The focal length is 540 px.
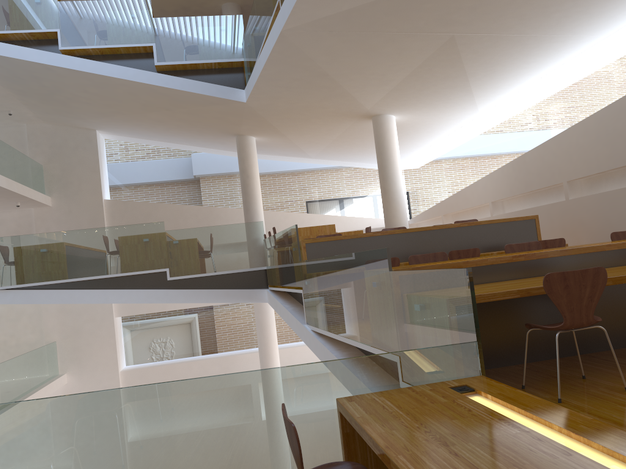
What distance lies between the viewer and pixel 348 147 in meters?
12.6

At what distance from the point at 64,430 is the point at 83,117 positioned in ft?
34.8

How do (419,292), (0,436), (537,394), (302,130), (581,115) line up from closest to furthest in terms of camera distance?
(0,436) → (537,394) → (419,292) → (581,115) → (302,130)

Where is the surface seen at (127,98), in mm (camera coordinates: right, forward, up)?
(-3414, 9975, 2503)

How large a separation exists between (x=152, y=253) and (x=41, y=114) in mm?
5611

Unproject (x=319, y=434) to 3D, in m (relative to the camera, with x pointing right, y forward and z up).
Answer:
(0.03, 2.66, -0.98)

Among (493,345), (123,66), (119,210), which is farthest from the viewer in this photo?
(119,210)

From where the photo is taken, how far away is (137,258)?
344 inches

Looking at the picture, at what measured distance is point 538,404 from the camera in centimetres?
214

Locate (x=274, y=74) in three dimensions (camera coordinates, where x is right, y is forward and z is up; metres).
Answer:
(-0.55, 7.66, 2.27)

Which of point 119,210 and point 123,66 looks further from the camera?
point 119,210

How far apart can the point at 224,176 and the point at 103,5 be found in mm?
5463

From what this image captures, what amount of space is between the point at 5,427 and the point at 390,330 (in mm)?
2444

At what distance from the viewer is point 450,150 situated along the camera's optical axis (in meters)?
11.6

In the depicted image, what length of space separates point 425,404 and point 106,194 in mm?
12367

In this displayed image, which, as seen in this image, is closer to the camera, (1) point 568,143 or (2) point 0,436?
(2) point 0,436

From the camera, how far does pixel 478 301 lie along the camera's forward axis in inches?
123

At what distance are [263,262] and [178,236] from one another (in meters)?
1.46

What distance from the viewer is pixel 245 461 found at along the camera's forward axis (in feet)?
8.60

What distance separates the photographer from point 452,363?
9.00ft

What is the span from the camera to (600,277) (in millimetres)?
2993

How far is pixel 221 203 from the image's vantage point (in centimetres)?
1370

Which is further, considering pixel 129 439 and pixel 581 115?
pixel 581 115
